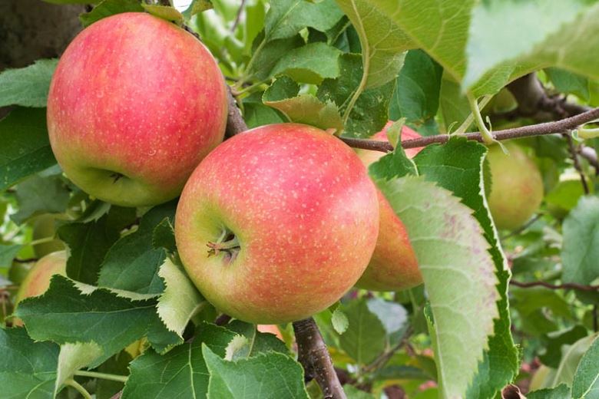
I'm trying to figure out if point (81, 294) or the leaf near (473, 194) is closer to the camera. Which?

leaf near (473, 194)

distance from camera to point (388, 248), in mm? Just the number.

429

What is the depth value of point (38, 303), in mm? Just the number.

409

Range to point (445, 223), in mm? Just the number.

337

